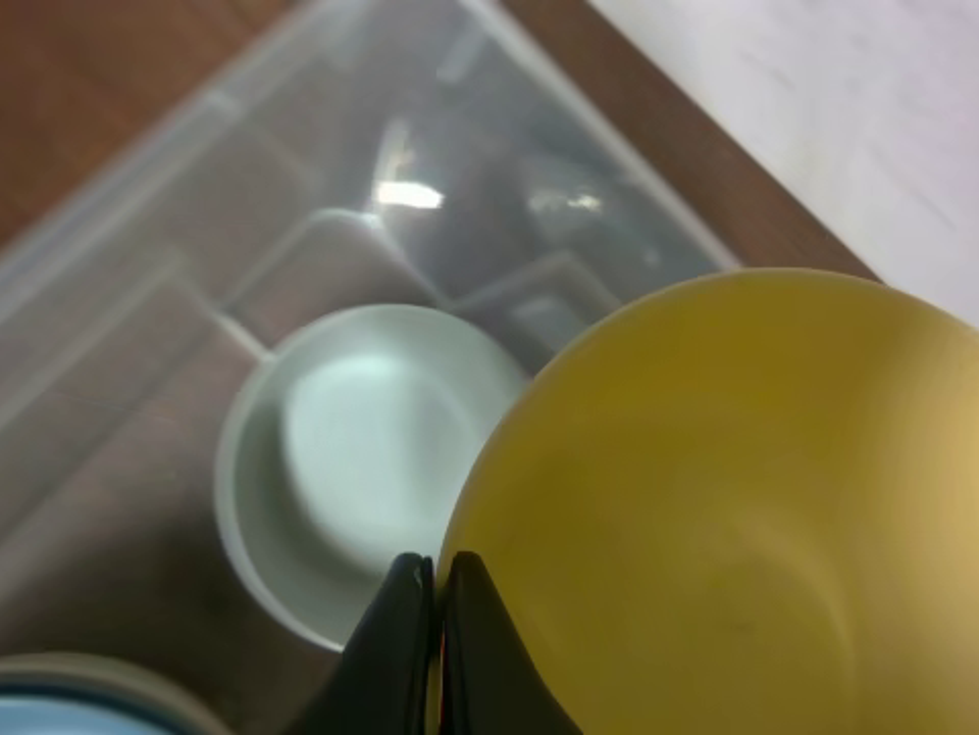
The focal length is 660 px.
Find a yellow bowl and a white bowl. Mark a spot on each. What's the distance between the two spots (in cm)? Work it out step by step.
Yellow bowl: pixel (774, 509), depth ≈ 13.3 cm
White bowl: pixel (380, 397), depth ≈ 28.0 cm
Difference in the image plane ≈ 9.2 cm
Depth difference = 28.0 − 13.3 = 14.7 cm
Straight-line distance = √(difference in the image plane² + depth difference²) = √(9.2² + 14.7²) = 17.3 cm
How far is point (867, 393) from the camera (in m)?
0.13
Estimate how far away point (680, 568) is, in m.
0.13
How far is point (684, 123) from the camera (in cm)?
36.0
